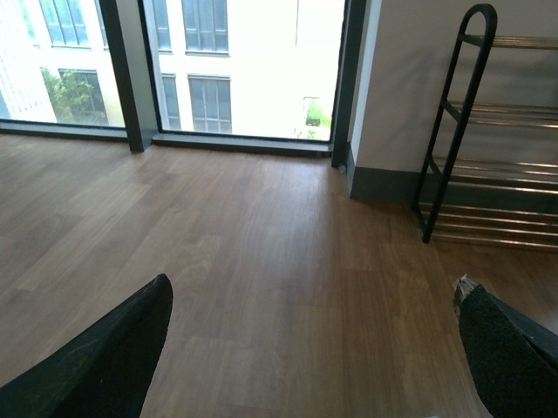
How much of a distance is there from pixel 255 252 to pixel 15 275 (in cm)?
57.4

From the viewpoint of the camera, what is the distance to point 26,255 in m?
0.885

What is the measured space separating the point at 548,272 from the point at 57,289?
116.0cm

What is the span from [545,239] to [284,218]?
732 millimetres

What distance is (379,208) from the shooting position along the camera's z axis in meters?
1.077

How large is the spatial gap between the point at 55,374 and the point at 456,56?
1.043 m

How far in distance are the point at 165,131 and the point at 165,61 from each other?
31.9 cm

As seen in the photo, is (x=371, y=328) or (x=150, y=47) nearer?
(x=371, y=328)

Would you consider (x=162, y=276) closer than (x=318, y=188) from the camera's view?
Yes

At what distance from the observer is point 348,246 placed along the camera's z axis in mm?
913

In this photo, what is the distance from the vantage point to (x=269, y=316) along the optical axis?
71.4 centimetres

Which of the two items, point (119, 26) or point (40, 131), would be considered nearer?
point (119, 26)

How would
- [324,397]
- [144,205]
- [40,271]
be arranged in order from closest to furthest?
[324,397] < [40,271] < [144,205]

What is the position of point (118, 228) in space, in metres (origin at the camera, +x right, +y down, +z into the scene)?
(-0.455, 0.044, 0.985)

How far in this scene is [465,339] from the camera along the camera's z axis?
0.091 metres

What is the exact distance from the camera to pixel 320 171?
1302 mm

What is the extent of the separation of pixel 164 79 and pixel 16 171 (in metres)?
0.740

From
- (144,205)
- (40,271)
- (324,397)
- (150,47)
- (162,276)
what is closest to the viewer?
(162,276)

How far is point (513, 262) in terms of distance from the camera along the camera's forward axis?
865 millimetres

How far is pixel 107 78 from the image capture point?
5.346ft

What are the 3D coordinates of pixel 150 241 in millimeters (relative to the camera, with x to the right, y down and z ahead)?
(-343, 77, 932)

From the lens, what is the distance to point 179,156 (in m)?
1.427

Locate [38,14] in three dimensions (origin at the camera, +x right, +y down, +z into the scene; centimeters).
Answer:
(-105.3, -87.4, 151.7)
